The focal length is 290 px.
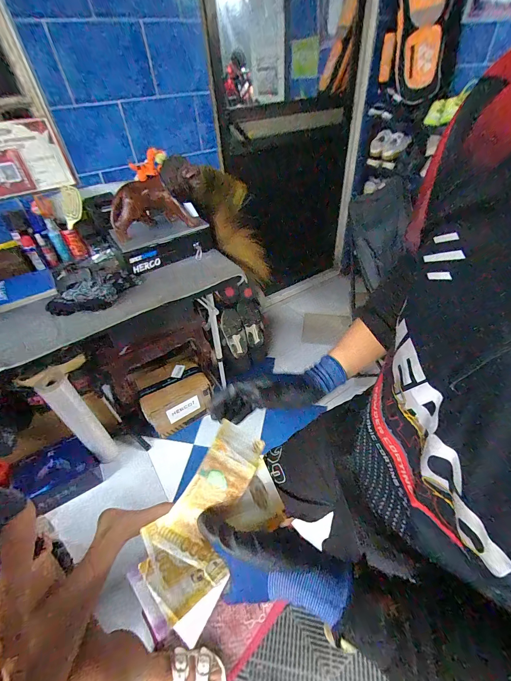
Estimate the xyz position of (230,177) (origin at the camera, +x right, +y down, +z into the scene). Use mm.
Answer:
(-92, -602, 1077)

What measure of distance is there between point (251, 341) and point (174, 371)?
386mm

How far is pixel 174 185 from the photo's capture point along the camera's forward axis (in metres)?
0.961

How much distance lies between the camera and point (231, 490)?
1.168ft

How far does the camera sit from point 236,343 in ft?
4.599

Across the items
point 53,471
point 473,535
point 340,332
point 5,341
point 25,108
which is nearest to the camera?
point 473,535

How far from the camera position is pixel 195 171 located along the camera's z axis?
943 mm

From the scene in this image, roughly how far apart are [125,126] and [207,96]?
1.180 feet

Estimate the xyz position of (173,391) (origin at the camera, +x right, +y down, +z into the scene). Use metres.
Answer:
(-0.355, 0.220, 1.266)

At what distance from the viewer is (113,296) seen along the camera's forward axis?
2.918ft

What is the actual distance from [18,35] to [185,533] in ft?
4.340

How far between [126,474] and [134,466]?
0.137 feet

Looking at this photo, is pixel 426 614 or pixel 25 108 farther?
pixel 25 108

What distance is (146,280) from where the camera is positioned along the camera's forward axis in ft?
3.241

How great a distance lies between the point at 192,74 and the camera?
1.095 meters

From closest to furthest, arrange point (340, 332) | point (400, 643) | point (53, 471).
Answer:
point (400, 643) < point (53, 471) < point (340, 332)

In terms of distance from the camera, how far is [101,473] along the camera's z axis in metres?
1.215

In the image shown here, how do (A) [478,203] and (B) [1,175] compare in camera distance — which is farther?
(B) [1,175]

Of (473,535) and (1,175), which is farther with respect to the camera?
(1,175)

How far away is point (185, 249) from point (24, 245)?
0.553m

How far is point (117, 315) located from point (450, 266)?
83.3 cm

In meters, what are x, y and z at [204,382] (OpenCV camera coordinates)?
(-0.225, 0.186, 1.286)

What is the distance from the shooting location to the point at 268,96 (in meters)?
2.206
